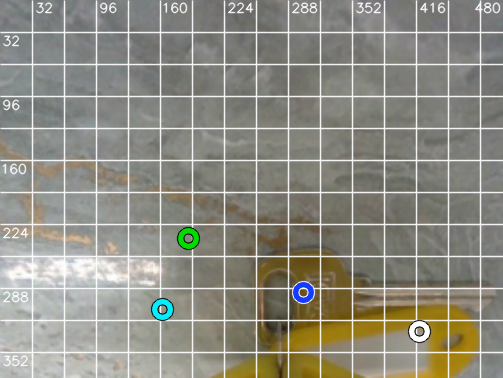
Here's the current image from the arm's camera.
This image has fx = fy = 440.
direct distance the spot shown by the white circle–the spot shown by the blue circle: 2.8 cm
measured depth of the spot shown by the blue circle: 9.4 cm
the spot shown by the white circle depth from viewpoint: 9.4 cm
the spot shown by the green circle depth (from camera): 9.3 cm
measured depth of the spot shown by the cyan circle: 9.8 cm
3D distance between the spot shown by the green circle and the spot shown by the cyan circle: 1.9 cm
